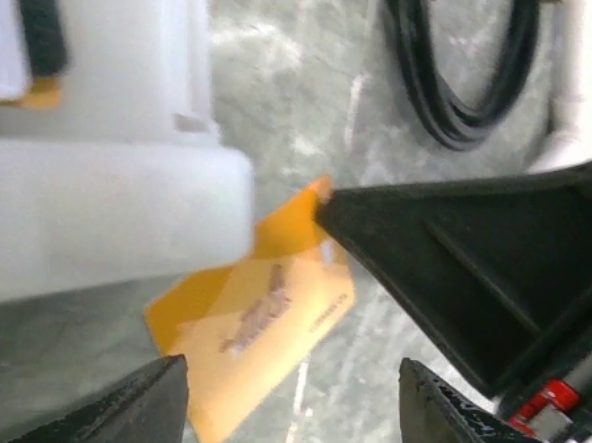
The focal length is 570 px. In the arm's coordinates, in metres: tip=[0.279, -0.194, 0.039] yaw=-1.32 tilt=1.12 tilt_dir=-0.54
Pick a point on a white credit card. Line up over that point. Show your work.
White credit card: at (11, 79)
Spot straight below the gripper: (214, 349)
Error right in the image ≈ -0.069 m
Error up in the image ≈ 0.061 m
Image right, in the arm's axes = (cos(yaw), sin(yaw)) = (cos(-1.32), sin(-1.32)) = (0.248, -0.969)
Image up, in the arm's axes = (-sin(yaw), cos(yaw)) = (0.969, 0.248)
Move = error right * image right + error up * image up = -0.069 * (0.248, -0.969) + 0.061 * (0.969, 0.248) = (0.042, 0.082) m
Goal = tip + move = (0.279, -0.194) + (0.042, 0.082) = (0.321, -0.112) m
Distance to move = sqrt(0.042^2 + 0.082^2) = 0.092 m
Already lined up (within 0.02 m)? 0.092 >= 0.02, so no
